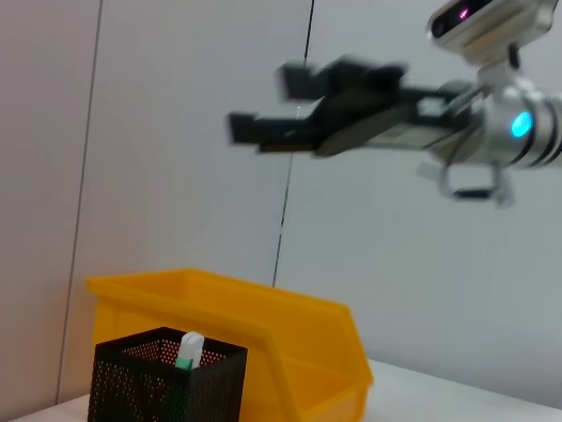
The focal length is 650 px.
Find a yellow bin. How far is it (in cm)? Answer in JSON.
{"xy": [308, 375], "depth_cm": 59.6}
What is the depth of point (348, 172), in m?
0.921
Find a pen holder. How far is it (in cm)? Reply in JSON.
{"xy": [162, 421], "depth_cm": 38.9}
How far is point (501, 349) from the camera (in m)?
0.856
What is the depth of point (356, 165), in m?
0.917
